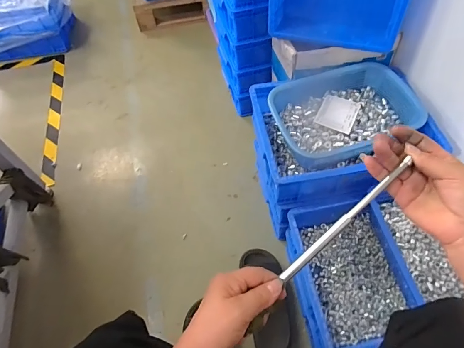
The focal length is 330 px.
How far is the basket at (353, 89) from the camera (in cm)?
81.8
